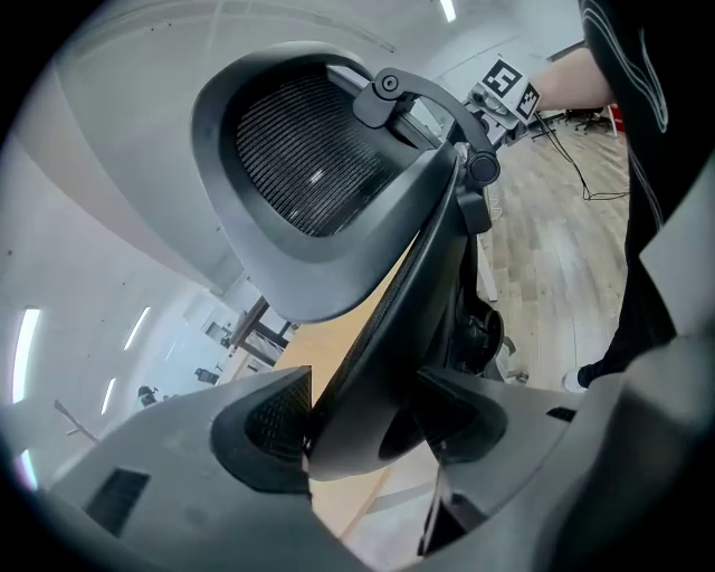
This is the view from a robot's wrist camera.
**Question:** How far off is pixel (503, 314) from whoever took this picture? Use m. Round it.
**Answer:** 0.89 m

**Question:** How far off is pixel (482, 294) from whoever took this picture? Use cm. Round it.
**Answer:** 111 cm

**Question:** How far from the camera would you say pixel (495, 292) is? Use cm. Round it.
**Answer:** 96 cm

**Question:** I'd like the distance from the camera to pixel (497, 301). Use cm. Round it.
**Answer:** 97 cm

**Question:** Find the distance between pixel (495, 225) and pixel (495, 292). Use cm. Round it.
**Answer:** 94 cm

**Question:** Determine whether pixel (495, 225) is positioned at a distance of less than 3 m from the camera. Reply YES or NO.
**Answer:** YES

